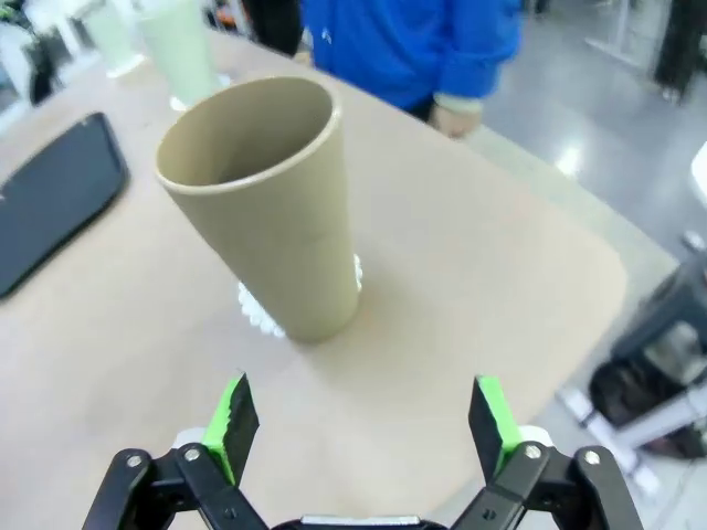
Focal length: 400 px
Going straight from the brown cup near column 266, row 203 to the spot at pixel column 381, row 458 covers 0.167 meters.
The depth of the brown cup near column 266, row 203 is 0.150 meters.
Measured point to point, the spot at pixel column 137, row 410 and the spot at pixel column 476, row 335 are 0.257 meters apart.
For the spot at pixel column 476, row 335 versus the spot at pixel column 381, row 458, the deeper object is the spot at pixel column 476, row 335.
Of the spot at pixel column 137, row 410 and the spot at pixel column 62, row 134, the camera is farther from the spot at pixel column 62, row 134.
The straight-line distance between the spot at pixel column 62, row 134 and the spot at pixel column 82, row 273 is 0.403 meters.
